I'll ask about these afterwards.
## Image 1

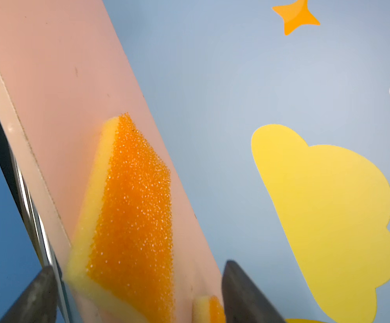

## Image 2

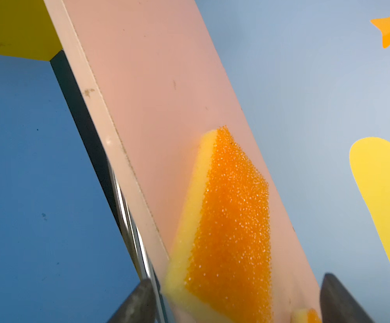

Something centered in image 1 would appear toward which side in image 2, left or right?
right
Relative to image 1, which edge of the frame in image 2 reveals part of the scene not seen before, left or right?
left
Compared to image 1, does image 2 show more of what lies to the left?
yes
